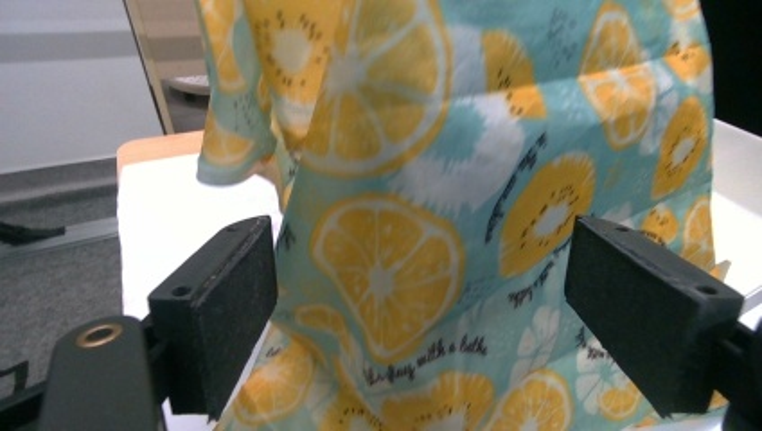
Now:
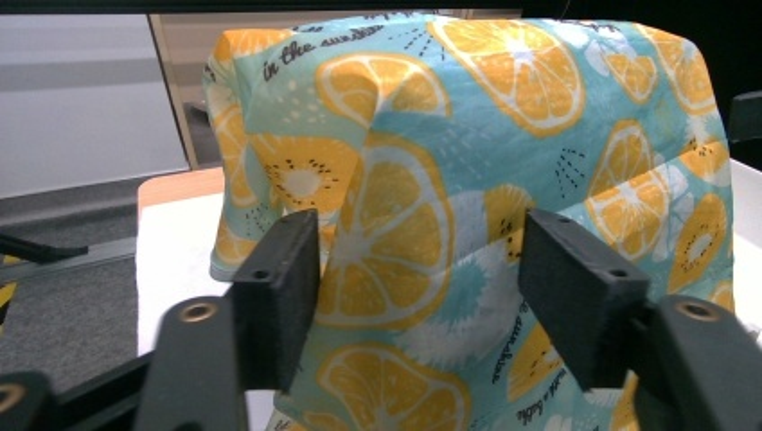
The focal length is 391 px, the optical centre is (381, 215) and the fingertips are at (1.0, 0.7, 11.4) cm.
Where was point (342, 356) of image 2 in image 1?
[336, 215]
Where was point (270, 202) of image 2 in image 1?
[256, 96]
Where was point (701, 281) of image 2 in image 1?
[683, 192]
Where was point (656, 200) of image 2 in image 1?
[644, 90]
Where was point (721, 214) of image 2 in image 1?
[702, 121]
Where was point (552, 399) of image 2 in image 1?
[541, 288]
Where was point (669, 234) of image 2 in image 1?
[655, 128]
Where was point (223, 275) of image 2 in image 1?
[212, 179]
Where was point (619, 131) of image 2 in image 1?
[607, 12]
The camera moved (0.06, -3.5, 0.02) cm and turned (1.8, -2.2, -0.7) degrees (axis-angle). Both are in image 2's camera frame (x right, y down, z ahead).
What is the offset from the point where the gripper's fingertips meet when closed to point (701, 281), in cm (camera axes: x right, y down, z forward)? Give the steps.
Same point in image 1: (683, 192)
Lens distortion: small
With the camera's turn undone = (683, 192) rotated by (-1.8, 2.2, 0.7) degrees = (708, 208)
Disparity in y = 208 − 281 = -73 px
Pixels from centre = 208 − 215 = -7 px
Depth = (focal length × move down − pixels from centre × move ahead) / disparity = (391 × (-3.5) − (-7) × 0.02) / (-73) = (-1368.5 − (-0.14)) / (-73) = -1368.36 / (-73) = 18.7 cm
Right of the camera ≈ 15.5 cm
Down from the camera ≈ 3.2 cm
Offset = (right, down, depth) − fingertips = (15.5, 3.2, 18.7) − (1.0, 0.7, 11.4) = (14.5, 2.5, 7.3) cm
Would closing now pinch that exact spot? no
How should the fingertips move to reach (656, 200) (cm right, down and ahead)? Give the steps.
Same point in image 1: (644, 90)
Lens distortion: small
With the camera's turn undone = (644, 90) rotated by (-1.8, 2.2, 0.7) degrees = (665, 104)
Disparity in y = 104 − 200 = -96 px
Pixels from centre = 104 − 215 = -111 px
Depth = (focal length × move down − pixels from centre × move ahead) / disparity = (391 × (-3.5) − (-111) × 0.02) / (-96) = (-1368.5 − (-2.22)) / (-96) = -1366.28 / (-96) = 14.2 cm
Right of the camera ≈ 10.1 cm
Down from the camera ≈ -0.6 cm
Offset = (right, down, depth) − fingertips = (10.1, -0.6, 14.2) − (1.0, 0.7, 11.4) = (9.1, -1.3, 2.8) cm
Would closing now pinch that exact spot? no
